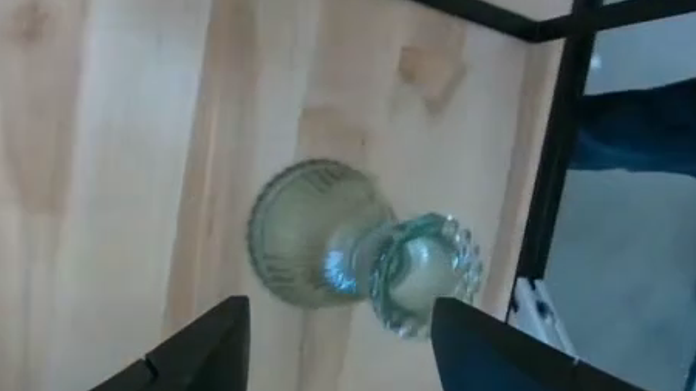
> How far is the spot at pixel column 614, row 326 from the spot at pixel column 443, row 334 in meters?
1.721 m.
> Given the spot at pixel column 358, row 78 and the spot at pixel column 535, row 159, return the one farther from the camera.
The spot at pixel column 535, row 159.
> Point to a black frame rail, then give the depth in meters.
column 559, row 149, 0.289 m
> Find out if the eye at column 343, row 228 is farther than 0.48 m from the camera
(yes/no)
I don't see the eye anywhere in the frame.
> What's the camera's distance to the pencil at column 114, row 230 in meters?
I'd need a view that shows the pencil, and this one doesn't.
